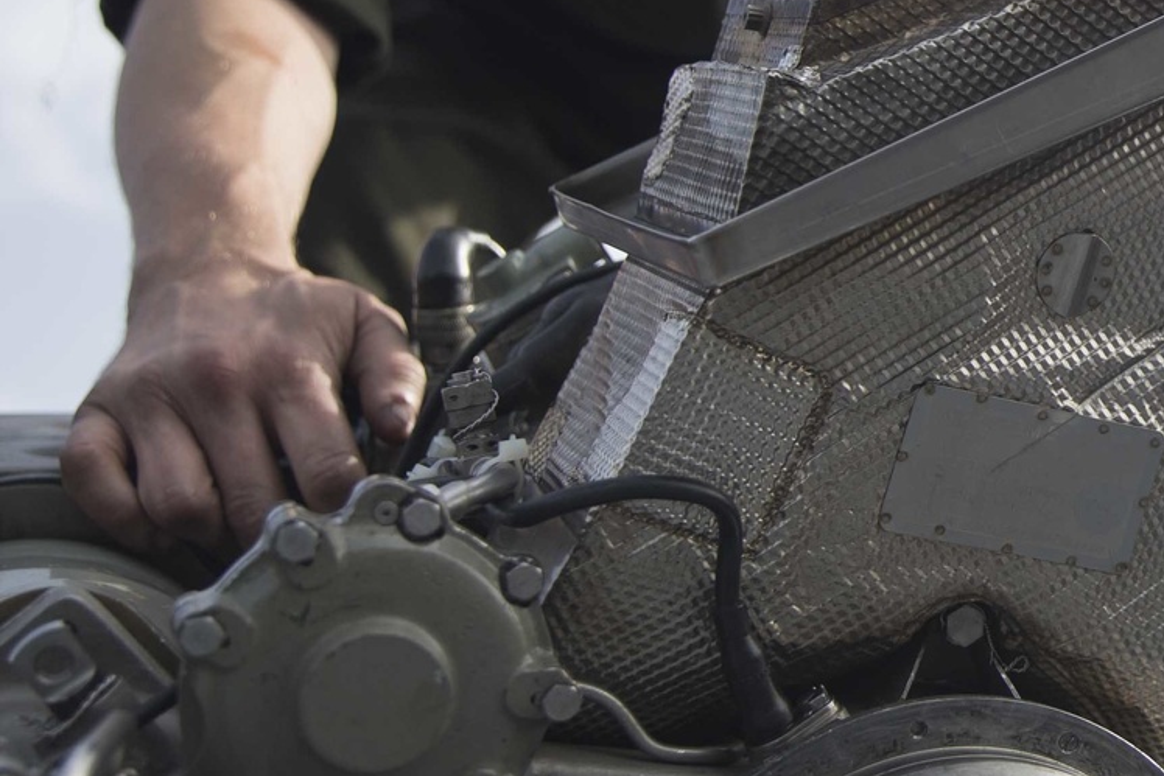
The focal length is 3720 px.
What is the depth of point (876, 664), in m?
1.42
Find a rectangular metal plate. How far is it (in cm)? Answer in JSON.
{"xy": [1020, 478], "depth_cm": 139.6}
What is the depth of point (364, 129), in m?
2.10
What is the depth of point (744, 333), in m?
1.38
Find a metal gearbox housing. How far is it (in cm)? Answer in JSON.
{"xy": [392, 772], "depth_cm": 132.6}
